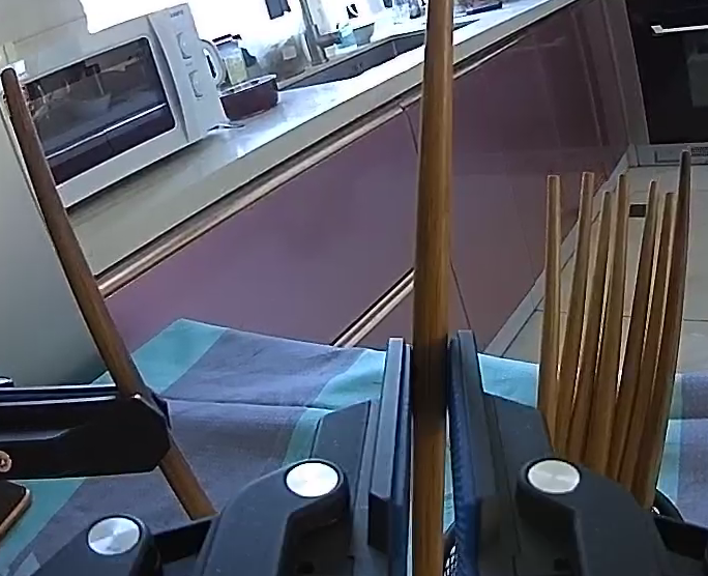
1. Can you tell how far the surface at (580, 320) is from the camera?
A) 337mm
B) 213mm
B)
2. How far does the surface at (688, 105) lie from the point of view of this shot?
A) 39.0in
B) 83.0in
B)
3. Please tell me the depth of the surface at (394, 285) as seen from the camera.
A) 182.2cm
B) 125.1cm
B)
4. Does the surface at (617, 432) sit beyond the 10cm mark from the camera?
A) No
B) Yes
B)
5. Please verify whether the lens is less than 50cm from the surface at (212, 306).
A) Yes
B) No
B)
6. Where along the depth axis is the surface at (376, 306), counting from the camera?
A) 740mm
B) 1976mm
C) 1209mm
C)
